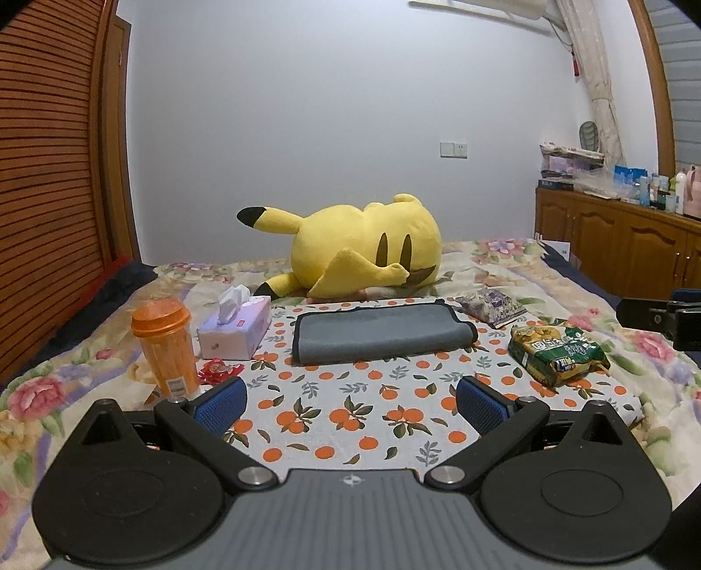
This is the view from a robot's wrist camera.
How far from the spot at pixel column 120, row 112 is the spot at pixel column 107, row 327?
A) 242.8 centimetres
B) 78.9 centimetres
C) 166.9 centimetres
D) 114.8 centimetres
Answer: C
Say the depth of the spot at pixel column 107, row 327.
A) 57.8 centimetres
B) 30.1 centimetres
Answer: A
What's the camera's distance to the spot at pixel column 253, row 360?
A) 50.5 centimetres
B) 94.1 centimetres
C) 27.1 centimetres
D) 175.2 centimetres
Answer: A
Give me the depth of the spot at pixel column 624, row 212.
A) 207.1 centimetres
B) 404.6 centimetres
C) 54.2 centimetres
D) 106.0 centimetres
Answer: D
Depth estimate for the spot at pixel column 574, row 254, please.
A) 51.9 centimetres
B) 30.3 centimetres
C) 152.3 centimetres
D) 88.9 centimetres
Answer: C
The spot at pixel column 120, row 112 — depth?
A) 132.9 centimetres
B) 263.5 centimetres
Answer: A
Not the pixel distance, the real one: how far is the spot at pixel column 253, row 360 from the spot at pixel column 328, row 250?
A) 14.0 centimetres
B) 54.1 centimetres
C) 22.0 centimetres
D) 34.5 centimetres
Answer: D
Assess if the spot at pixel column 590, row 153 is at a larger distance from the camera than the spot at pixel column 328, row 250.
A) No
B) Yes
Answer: B
